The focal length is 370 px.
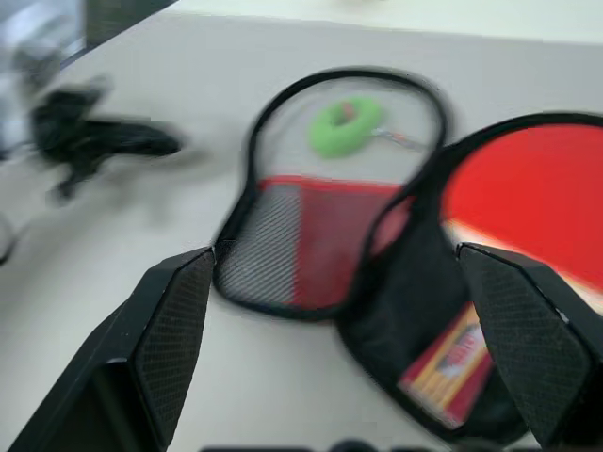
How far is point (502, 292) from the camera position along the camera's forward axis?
0.083m

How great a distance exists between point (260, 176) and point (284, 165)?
0.025m

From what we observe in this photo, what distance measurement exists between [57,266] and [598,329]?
0.366m

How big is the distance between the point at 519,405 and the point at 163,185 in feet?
1.132

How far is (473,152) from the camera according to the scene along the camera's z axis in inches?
11.63

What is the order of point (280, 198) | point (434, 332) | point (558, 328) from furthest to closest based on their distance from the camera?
point (280, 198) > point (434, 332) > point (558, 328)

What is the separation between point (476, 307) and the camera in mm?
96

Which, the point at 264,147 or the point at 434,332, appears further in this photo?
the point at 264,147

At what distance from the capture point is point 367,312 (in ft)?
0.769

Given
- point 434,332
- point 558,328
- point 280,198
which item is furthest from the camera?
point 280,198

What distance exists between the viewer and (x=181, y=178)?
362 mm

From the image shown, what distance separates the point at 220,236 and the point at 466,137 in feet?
0.730

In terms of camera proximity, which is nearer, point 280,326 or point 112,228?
point 280,326

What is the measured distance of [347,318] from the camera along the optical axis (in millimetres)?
234

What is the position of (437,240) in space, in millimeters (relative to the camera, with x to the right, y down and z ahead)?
(96, 10, 252)

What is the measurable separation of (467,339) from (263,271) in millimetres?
139

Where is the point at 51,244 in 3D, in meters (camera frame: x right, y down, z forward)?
(-0.228, 0.017, 0.338)

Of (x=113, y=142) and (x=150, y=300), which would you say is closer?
(x=150, y=300)

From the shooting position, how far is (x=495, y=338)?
0.280 ft

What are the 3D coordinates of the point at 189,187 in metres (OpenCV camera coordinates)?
(-0.102, -0.036, 0.352)

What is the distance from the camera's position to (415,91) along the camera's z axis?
375mm

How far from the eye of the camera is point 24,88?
0.889ft

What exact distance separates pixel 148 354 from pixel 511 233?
243 millimetres
